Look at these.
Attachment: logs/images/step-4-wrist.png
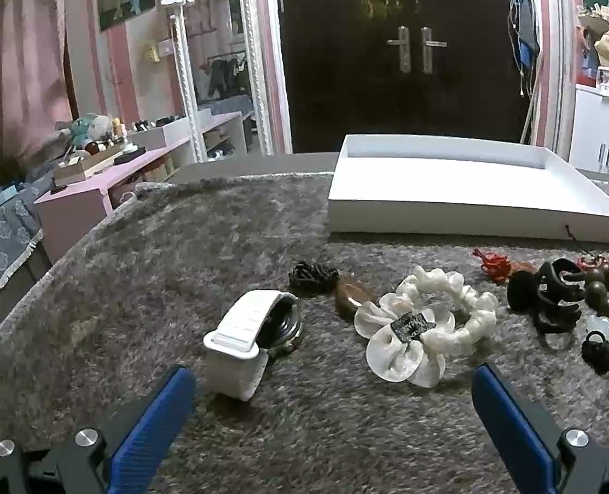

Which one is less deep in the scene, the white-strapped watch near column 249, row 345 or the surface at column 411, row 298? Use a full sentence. Of the white-strapped watch near column 249, row 345 and the surface at column 411, row 298, the one in front from the camera's view is the white-strapped watch near column 249, row 345.
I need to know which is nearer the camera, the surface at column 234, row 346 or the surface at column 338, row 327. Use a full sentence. Comparing how far the surface at column 234, row 346 and the surface at column 338, row 327 are from the camera, the nearer is the surface at column 234, row 346.
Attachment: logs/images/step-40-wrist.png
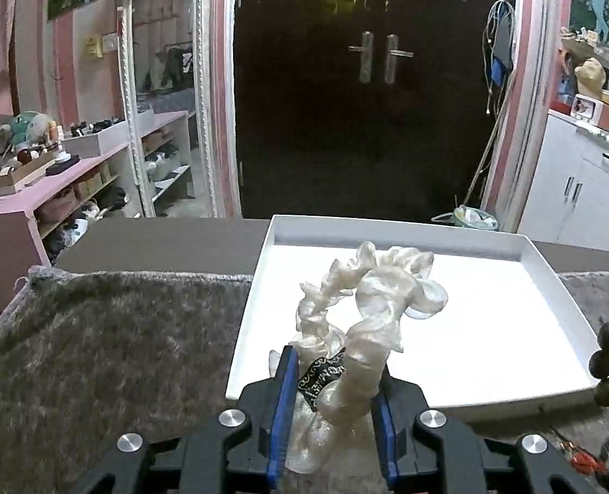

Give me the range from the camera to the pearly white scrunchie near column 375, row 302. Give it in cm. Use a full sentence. In camera coordinates, the pearly white scrunchie near column 375, row 302 has a depth of 10.9 centimetres.
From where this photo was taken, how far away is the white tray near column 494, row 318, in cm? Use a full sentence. The distance from the camera to the white tray near column 494, row 318 is 30.4 centimetres.
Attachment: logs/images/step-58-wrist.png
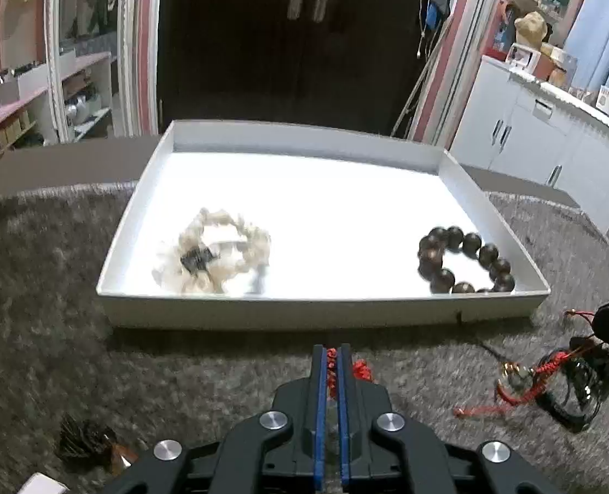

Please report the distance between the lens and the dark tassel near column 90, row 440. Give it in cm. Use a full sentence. The camera sees the dark tassel near column 90, row 440 at a depth of 12.1 centimetres.
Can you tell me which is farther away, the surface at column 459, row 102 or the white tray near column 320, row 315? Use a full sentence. Between the surface at column 459, row 102 and the white tray near column 320, row 315, the greater distance from the camera belongs to the surface at column 459, row 102.
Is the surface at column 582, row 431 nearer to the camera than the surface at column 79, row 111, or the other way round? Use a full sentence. Between the surface at column 79, row 111 and the surface at column 582, row 431, the lens is nearest to the surface at column 582, row 431.
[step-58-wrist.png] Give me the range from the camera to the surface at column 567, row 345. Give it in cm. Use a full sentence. From the lens, the surface at column 567, row 345 is about 22.5 centimetres away.
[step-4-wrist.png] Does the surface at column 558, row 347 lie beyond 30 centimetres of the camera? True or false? False.
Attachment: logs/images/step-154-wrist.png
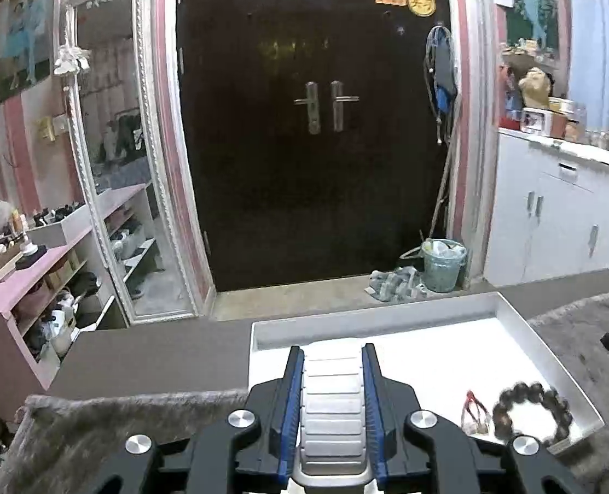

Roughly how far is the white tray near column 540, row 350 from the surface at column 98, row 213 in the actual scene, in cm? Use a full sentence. The distance separating the white tray near column 540, row 350 and the surface at column 98, row 213 is roughly 169.0 centimetres.
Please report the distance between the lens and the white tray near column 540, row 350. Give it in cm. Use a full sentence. The white tray near column 540, row 350 has a depth from the camera of 30.8 centimetres.
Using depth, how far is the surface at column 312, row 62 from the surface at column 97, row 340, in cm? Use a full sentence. The Euclidean distance from the surface at column 312, row 62 to the surface at column 97, row 340 measures 157.5 centimetres.
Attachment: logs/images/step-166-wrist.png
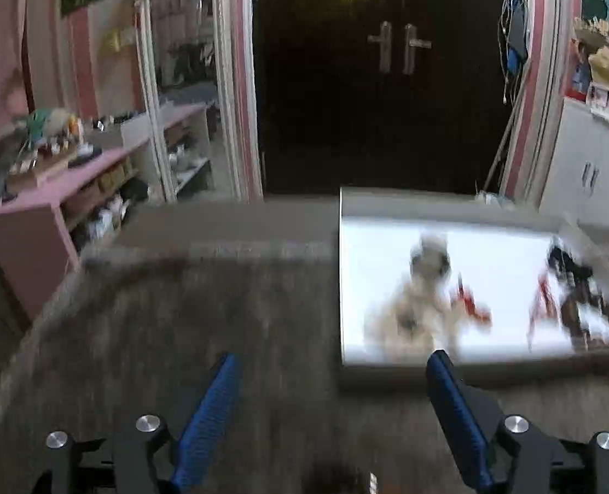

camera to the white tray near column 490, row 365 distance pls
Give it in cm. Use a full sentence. The white tray near column 490, row 365 lies at roughly 21.0 centimetres from the camera.
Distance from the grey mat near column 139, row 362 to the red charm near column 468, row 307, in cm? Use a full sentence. Measured in 3D, the distance from the red charm near column 468, row 307 to the grey mat near column 139, row 362 is 28.6 centimetres.
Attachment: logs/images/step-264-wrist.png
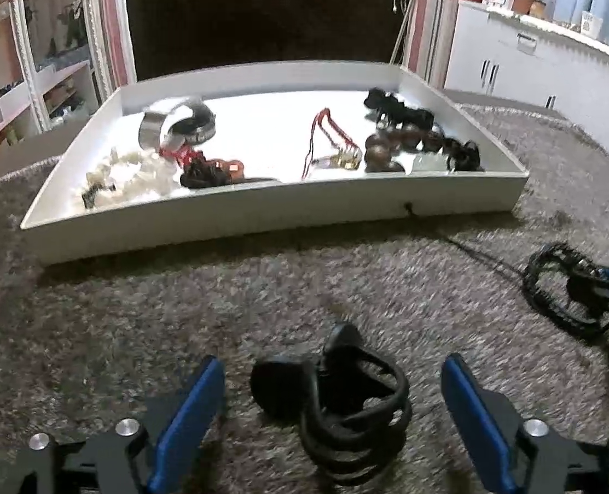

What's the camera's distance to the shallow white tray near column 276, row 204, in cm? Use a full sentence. The distance from the camera to the shallow white tray near column 276, row 204 is 17.4 centimetres.
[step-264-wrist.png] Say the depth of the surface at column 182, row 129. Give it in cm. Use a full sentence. From the lens, the surface at column 182, row 129 is about 25.9 centimetres away.
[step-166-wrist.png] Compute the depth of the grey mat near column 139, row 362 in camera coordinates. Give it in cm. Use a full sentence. The range from the camera to the grey mat near column 139, row 362 is 24.3 centimetres.
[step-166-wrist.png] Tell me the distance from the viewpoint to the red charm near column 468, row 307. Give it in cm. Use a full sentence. The estimated depth of the red charm near column 468, row 307 from the camera is 26.9 centimetres.
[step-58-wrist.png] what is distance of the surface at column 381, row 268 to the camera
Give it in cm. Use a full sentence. The estimated depth of the surface at column 381, row 268 from the camera is 26.1 centimetres.
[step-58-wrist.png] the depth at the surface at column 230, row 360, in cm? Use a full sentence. The depth of the surface at column 230, row 360 is 18.6 centimetres.
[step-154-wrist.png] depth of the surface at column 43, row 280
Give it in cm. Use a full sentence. The camera sees the surface at column 43, row 280 at a depth of 105.1 centimetres.
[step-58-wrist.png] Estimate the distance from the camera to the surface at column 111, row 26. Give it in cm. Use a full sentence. Relative to the camera, the surface at column 111, row 26 sits at a depth of 141.7 centimetres.
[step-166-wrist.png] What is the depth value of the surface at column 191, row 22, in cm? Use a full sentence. Measured from the camera, the surface at column 191, row 22 is 136.0 centimetres away.
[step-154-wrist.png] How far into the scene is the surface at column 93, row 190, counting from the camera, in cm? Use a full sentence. The z-distance from the camera to the surface at column 93, row 190 is 134.4 centimetres.
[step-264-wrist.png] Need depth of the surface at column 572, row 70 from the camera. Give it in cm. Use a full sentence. In camera coordinates, the surface at column 572, row 70 has a depth of 71.6 centimetres.
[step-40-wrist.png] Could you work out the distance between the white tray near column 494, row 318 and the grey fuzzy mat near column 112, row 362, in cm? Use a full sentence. The distance from the white tray near column 494, row 318 to the grey fuzzy mat near column 112, row 362 is 37.3 centimetres.
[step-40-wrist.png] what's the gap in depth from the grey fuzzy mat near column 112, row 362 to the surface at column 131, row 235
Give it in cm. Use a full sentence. How much farther the surface at column 131, row 235 is than the grey fuzzy mat near column 112, row 362 from the camera: 19.1 centimetres.
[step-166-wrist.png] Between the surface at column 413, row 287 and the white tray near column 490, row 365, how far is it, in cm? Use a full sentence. The straight-line distance between the white tray near column 490, row 365 and the surface at column 413, row 287 is 9.5 centimetres.
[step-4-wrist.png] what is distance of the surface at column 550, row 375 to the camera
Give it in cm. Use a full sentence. The camera is separated from the surface at column 550, row 375 by 14.9 centimetres.
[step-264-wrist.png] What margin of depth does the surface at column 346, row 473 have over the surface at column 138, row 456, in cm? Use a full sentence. The distance from the camera to the surface at column 346, row 473 exceeds that to the surface at column 138, row 456 by 2.1 centimetres.
